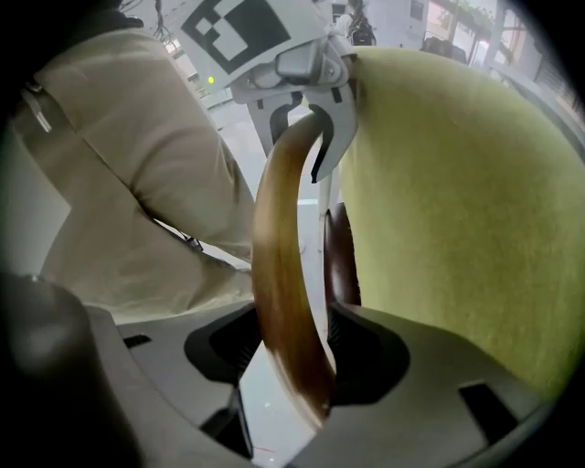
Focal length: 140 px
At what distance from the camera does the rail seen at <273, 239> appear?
8.9 cm.
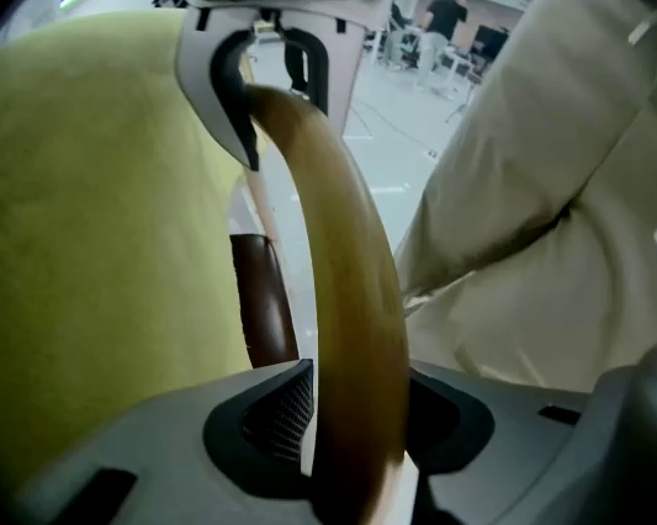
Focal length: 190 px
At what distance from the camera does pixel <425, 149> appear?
129.5 cm.
